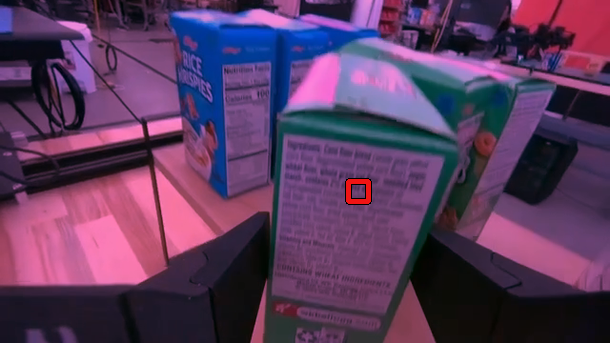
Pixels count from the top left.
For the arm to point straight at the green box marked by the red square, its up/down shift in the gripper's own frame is 0.9 inches up.
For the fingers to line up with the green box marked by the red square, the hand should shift 0.1 inches right.
